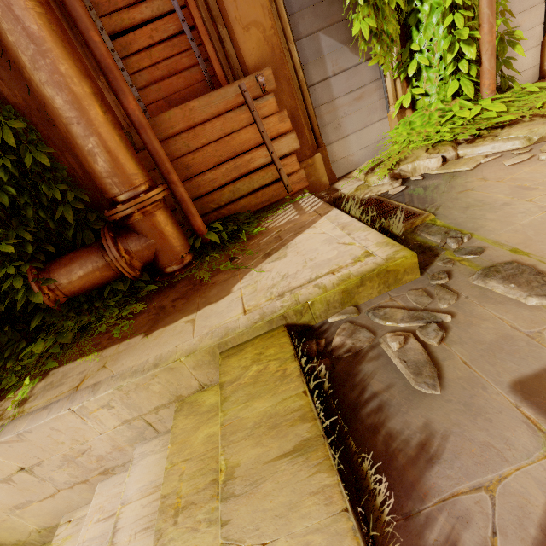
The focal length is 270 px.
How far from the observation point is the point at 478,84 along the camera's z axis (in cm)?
380

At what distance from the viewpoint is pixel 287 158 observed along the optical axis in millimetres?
3926

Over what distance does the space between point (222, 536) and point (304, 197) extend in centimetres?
348

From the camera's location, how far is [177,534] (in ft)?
4.18

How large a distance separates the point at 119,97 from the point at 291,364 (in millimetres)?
3022

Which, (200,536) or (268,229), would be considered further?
(268,229)

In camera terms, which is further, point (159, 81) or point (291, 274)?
point (159, 81)

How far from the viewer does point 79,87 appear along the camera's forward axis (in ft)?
8.05

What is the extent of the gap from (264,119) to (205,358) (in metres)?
3.21

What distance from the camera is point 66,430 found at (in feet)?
6.28

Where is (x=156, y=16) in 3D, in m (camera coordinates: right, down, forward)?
(-1.36, -3.00, 3.20)

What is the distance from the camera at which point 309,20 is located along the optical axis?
3.62 metres

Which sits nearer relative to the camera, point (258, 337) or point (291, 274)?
point (258, 337)

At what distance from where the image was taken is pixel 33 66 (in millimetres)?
2295

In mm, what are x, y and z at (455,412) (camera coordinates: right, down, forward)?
(757, 580, 1135)

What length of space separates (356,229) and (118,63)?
135 inches

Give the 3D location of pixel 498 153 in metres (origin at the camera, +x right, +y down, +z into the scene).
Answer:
(2.53, -1.33, 3.06)

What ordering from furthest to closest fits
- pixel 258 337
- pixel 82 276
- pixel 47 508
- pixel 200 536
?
pixel 82 276
pixel 47 508
pixel 258 337
pixel 200 536

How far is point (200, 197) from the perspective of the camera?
423cm

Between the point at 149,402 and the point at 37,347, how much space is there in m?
1.69

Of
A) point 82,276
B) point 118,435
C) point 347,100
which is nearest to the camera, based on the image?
point 118,435

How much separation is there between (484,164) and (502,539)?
11.0ft

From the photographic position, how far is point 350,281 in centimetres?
182
